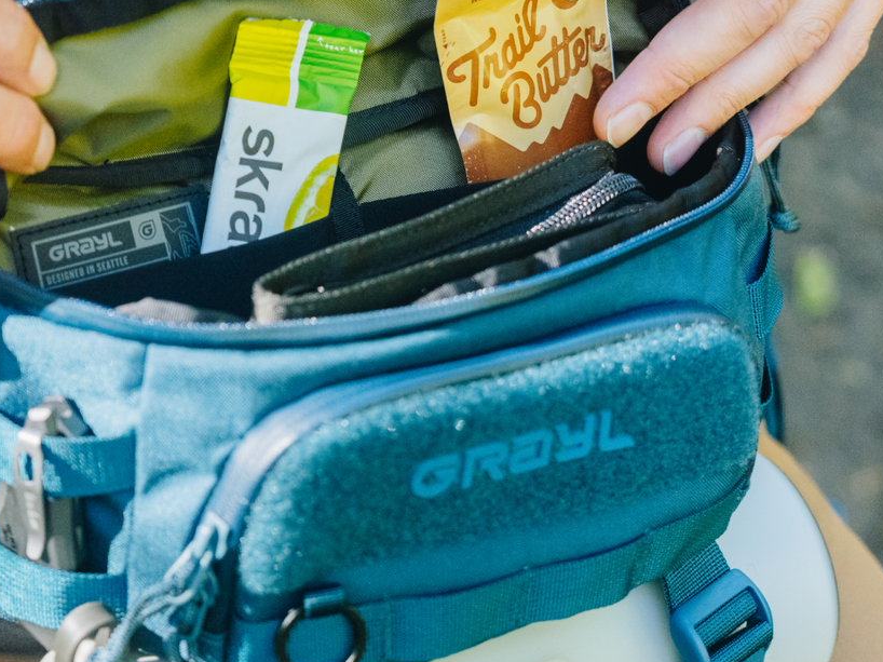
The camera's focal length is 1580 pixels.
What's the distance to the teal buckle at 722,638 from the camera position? 18.3 in or so.
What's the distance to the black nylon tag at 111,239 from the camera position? 18.3 in or so.
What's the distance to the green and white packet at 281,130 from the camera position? 18.6 in or so.
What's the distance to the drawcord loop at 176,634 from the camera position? 16.5 in or so.
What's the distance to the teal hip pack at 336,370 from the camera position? 16.3 in or so.
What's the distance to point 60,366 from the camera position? 16.6 in or so.
